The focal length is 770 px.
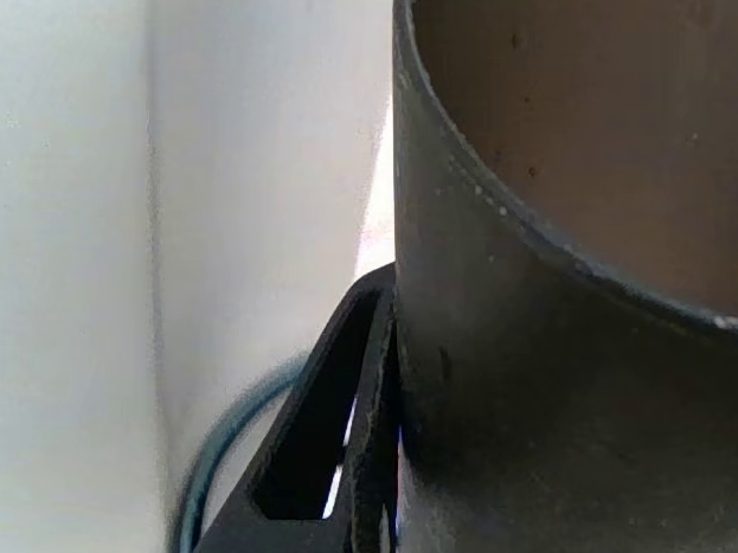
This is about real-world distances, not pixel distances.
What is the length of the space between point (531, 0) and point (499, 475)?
0.083 metres

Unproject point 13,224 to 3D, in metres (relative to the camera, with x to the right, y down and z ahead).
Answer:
(-0.045, -0.007, 0.112)

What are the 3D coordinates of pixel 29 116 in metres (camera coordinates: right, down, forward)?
(-0.040, -0.019, 0.104)

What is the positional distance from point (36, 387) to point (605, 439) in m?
0.090

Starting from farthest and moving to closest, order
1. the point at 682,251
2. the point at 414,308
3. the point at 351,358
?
the point at 682,251
the point at 351,358
the point at 414,308

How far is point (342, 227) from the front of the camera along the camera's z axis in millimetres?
200

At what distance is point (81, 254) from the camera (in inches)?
4.73

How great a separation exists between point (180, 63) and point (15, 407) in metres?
0.061

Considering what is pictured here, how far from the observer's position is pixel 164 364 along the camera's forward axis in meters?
0.149

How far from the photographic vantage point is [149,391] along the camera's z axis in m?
0.150

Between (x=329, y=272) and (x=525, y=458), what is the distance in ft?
0.356

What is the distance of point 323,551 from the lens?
0.104 m

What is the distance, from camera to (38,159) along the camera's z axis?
0.108 metres

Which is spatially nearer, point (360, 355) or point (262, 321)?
point (360, 355)

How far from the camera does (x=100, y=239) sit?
0.120 m

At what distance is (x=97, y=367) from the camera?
0.448 feet

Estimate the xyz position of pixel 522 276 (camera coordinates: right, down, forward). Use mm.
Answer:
(16, 0, 82)

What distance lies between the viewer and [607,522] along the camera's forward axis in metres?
0.107

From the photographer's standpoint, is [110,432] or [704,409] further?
[110,432]

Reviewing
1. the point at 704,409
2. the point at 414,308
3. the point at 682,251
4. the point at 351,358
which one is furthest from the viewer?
the point at 682,251

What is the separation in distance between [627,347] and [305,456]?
6.5cm

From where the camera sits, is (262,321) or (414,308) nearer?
(414,308)

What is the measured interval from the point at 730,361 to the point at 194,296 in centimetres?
10.0
